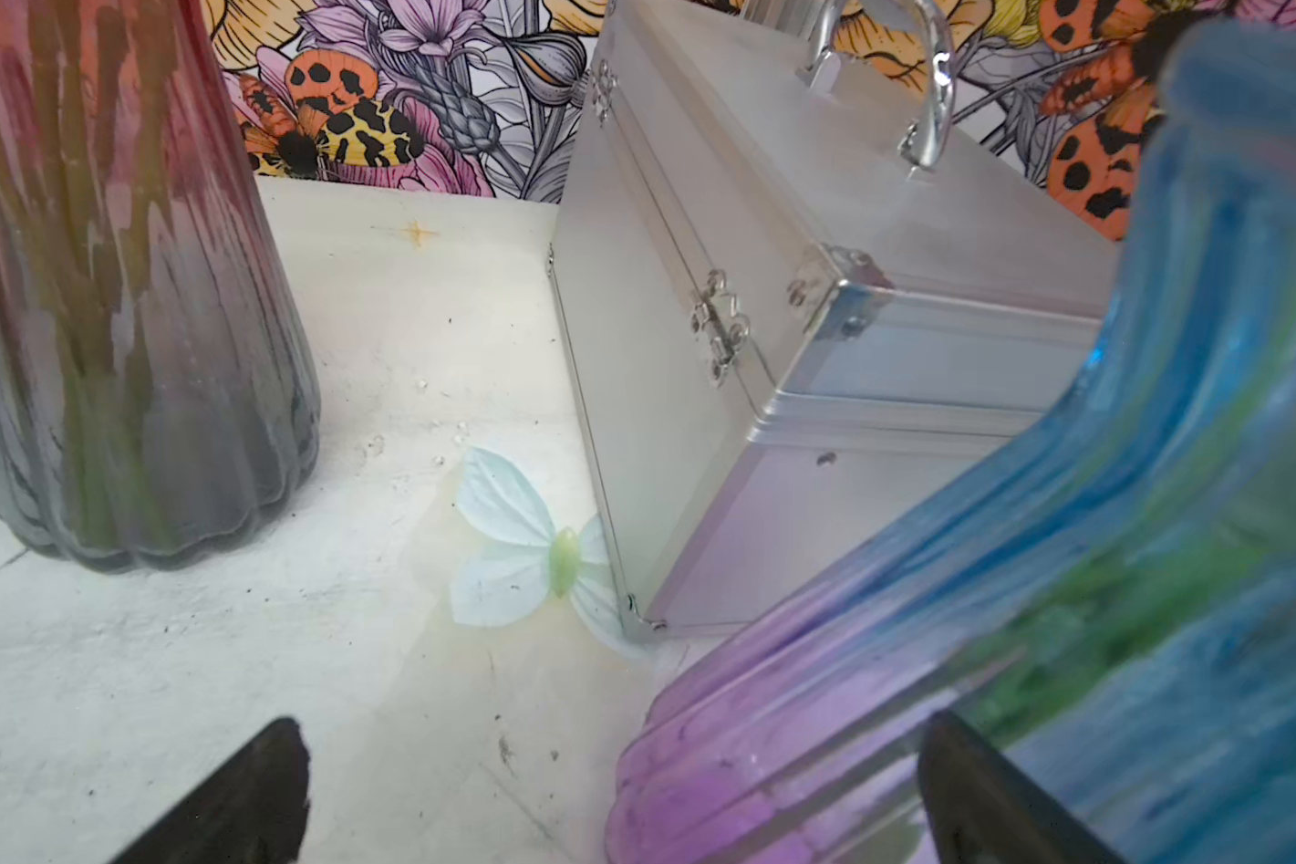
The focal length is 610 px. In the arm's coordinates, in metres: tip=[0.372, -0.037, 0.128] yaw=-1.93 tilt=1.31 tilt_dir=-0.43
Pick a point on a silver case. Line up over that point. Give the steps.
Silver case: pixel (891, 296)
Going straight down, the gripper lands: below the picture
Error right in the picture ~ 0.060 m
Error up in the picture ~ 0.089 m
Picture right, in the arm's axes = (cos(yaw), sin(yaw)) = (cos(-1.93), sin(-1.93)) = (-0.352, -0.936)
Picture up, in the arm's axes = (-sin(yaw), cos(yaw)) = (0.936, -0.352)
Move = error right * picture right + error up * picture up = 0.060 * (-0.352, -0.936) + 0.089 * (0.936, -0.352) = (0.062, -0.087) m
New position = tip + move = (0.372, -0.037) + (0.062, -0.087) = (0.434, -0.124) m
Distance to move = sqrt(0.062**2 + (-0.087)**2) = 0.107 m
Lined up before the move (within 0.02 m)? 0.107 >= 0.02, so no
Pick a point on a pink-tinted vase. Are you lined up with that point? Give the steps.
Pink-tinted vase: pixel (119, 349)
Going straight down, the gripper lands: below the picture
Error right in the picture ~ -0.127 m
Error up in the picture ~ 0.087 m
Picture right, in the arm's axes = (cos(yaw), sin(yaw)) = (cos(-1.93), sin(-1.93)) = (-0.352, -0.936)
Picture up, in the arm's axes = (-sin(yaw), cos(yaw)) = (0.936, -0.352)
Move = error right * picture right + error up * picture up = -0.127 * (-0.352, -0.936) + 0.087 * (0.936, -0.352) = (0.126, 0.088) m
New position = tip + move = (0.372, -0.037) + (0.126, 0.088) = (0.498, 0.051) m
Distance to move = sqrt(0.126**2 + 0.088**2) = 0.154 m
Lined up (within 0.02 m)? 0.154 >= 0.02, so no
